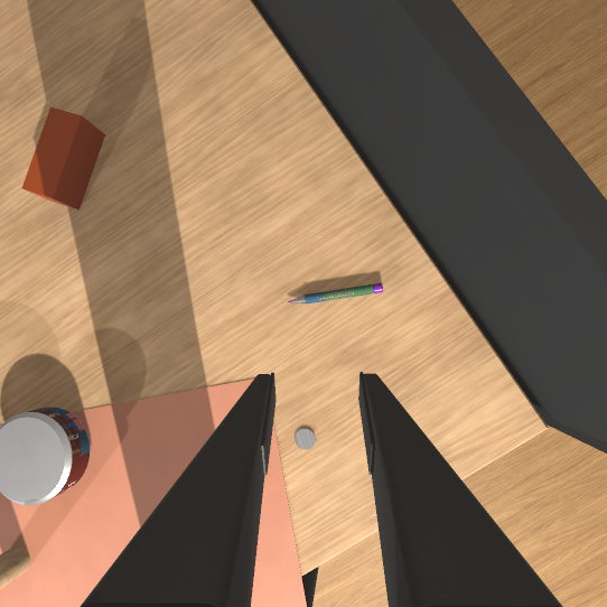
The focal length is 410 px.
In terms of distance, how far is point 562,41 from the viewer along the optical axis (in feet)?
3.550

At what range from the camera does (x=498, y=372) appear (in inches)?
14.55

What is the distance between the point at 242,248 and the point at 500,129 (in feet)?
0.872

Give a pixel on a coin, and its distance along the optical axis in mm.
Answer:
[305, 438], 385 mm

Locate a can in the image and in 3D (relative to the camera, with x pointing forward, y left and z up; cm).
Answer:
[39, 455], at (38.1, 24.2, -13.9)

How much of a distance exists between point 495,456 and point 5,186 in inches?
22.10

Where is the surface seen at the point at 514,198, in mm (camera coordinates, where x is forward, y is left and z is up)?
(210, -107, 53)

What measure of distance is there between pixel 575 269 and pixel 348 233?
0.222 m

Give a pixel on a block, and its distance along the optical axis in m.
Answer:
(64, 158), 0.396 m

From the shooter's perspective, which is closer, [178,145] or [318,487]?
[318,487]

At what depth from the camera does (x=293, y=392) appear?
0.392 metres

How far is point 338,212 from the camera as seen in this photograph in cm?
39.8

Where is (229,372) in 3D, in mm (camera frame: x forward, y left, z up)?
(401, 72, -67)

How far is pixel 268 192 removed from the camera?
40.8cm

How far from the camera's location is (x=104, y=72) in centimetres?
44.0

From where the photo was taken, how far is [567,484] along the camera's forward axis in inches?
39.64

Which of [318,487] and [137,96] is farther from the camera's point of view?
[137,96]

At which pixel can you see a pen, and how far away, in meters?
(339, 293), 0.383 meters

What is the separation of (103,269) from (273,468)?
262 mm

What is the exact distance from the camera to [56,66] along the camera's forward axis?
0.448 meters

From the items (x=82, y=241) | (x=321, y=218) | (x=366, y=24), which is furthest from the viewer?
(x=82, y=241)
